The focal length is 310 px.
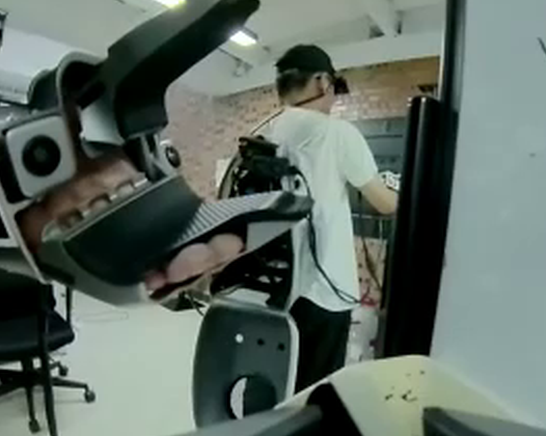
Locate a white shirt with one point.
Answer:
(331, 206)

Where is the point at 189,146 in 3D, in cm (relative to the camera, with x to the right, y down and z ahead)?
(-107.4, -90.8, 413.0)

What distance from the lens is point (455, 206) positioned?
0.505 ft

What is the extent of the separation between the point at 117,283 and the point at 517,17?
240mm

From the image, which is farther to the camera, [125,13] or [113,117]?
[125,13]

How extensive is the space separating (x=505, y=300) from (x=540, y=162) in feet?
0.215

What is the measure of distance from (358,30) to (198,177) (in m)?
2.577

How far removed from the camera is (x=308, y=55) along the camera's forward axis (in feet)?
3.201

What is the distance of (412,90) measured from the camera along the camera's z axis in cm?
226.5

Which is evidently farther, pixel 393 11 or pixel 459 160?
pixel 393 11

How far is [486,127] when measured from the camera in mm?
134

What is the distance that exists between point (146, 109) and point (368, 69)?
112.26 inches

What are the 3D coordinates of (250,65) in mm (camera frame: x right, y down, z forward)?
(-335, -1806, 3688)

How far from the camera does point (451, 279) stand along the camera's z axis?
0.151 m

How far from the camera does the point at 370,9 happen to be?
2.208 m

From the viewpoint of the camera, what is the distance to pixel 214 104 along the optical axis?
164.40 inches

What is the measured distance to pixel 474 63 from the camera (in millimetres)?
146

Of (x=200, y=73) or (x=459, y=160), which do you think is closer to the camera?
(x=459, y=160)
